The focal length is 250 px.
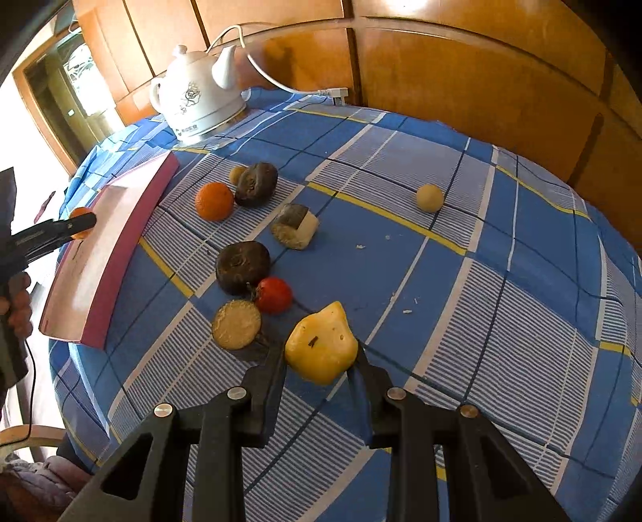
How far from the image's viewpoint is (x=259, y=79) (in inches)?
15.53

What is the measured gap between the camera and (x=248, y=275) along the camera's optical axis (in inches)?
6.59

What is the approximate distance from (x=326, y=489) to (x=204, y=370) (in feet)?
0.378

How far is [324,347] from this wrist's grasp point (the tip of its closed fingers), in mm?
23

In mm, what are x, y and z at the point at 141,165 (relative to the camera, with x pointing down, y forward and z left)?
(-190, 300, 288)

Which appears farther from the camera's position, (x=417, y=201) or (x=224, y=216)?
(x=224, y=216)

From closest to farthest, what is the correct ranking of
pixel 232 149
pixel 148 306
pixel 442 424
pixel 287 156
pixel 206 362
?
pixel 442 424 < pixel 206 362 < pixel 148 306 < pixel 287 156 < pixel 232 149

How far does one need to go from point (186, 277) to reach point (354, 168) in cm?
19.8

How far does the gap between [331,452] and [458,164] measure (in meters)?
0.298

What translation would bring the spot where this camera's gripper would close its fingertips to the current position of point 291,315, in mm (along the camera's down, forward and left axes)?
(-12, 41, 18)

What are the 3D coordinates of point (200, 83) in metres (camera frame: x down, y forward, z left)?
(-0.312, 0.265, 0.183)

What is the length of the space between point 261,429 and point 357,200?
0.659 feet

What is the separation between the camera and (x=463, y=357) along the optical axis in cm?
13.6

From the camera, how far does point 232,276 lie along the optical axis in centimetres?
16.6

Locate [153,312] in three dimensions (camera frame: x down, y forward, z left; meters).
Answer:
(0.028, 0.184, 0.145)

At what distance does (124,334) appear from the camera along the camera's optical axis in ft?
0.578

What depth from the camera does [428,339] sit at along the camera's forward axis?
0.485 feet

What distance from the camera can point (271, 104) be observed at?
0.382 metres

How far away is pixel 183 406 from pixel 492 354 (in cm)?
22.1

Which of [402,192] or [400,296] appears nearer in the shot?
[400,296]

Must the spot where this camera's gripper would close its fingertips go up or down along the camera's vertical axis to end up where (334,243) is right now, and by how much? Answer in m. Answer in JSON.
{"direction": "up", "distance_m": 0.066}

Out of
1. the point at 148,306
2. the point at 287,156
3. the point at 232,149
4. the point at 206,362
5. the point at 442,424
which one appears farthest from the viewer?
the point at 232,149

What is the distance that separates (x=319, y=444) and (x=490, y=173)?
31.0 cm

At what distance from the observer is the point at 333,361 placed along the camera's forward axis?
10.5cm

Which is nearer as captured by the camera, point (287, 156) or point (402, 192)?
point (402, 192)

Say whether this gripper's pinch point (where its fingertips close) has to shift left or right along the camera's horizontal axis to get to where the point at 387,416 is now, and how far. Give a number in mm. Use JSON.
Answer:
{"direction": "right", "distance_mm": 23}

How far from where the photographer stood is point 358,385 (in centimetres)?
8.6
